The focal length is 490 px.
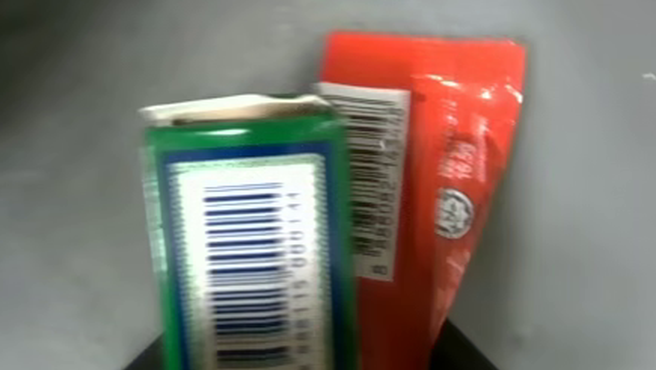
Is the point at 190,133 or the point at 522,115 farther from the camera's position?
the point at 522,115

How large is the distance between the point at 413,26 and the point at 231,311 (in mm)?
60

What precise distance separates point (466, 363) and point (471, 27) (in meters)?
0.058

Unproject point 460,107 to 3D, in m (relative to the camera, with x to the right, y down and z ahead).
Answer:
(0.023, -0.014, 0.086)

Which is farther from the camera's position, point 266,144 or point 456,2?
point 456,2

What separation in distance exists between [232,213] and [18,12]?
2.28 inches

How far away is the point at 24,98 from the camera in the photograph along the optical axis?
0.090m

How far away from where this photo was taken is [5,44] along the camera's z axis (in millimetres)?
86

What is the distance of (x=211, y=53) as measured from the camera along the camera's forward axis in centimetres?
9.0

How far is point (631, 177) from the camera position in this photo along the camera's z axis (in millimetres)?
97

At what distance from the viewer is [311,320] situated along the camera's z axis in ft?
0.225

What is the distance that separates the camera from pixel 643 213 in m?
0.098

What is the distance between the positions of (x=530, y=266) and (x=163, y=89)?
80 mm

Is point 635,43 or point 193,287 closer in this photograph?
point 193,287

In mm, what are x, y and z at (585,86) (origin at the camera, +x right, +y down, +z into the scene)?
(49, -19, 93)

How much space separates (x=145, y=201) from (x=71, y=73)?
0.091 ft

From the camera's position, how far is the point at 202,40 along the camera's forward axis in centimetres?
8.9

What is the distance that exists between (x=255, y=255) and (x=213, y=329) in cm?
1.2

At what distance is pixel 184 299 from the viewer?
0.067 meters

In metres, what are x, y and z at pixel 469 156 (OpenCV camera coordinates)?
(0.025, -0.005, 0.086)

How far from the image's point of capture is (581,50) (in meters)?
0.092
